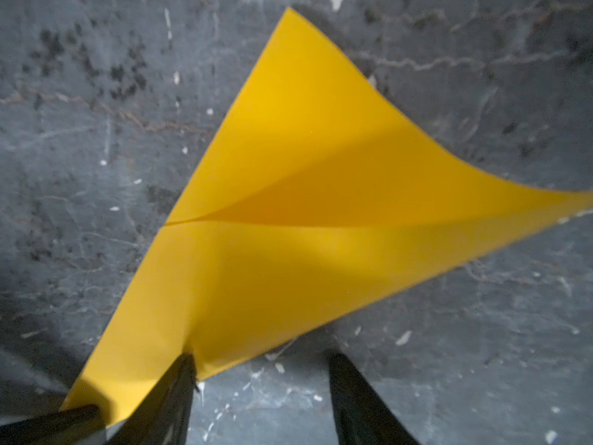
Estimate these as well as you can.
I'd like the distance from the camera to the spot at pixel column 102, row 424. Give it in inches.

3 inches.

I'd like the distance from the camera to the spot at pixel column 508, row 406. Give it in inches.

4 inches.

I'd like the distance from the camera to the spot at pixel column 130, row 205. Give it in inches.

3 inches.

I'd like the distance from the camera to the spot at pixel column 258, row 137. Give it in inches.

3 inches.

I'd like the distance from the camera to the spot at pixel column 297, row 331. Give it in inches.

4 inches.

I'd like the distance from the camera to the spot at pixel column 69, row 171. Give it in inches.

3 inches.

